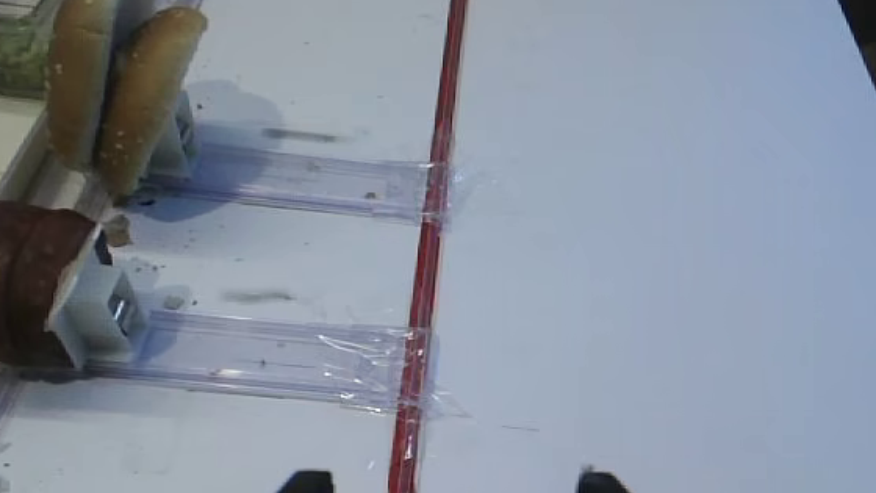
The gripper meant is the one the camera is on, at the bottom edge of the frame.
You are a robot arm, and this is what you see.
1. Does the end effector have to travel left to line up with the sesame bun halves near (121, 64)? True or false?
True
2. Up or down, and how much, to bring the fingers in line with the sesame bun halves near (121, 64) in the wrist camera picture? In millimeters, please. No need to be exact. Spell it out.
Forty-nine millimetres up
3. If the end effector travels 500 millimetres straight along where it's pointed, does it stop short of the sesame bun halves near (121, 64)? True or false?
False
